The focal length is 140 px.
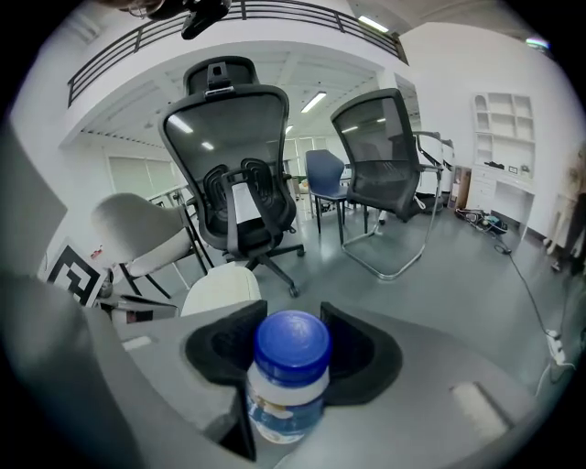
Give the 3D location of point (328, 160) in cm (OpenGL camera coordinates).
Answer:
(34.4, 72.1, -125.0)

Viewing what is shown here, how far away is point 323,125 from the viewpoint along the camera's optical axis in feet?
14.34

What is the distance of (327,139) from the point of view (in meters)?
4.72

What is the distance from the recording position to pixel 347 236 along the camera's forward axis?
4.182 ft

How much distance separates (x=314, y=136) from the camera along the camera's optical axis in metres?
4.60

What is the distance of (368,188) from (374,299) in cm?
64.3

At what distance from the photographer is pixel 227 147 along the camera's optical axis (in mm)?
469

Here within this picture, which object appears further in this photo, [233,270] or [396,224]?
[396,224]

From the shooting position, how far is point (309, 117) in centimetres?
390.1

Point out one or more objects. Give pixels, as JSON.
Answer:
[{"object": "bottle", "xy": [287, 390]}]

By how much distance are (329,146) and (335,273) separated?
5.58 metres

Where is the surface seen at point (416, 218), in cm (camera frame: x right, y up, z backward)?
(146.3, 18.6, -132.9)

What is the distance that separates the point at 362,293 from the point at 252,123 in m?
0.97

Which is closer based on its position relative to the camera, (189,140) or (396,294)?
(189,140)

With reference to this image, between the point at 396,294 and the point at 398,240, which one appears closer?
the point at 396,294

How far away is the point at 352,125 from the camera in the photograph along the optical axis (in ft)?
2.01

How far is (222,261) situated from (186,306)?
3.223 ft

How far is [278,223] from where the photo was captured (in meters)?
0.65
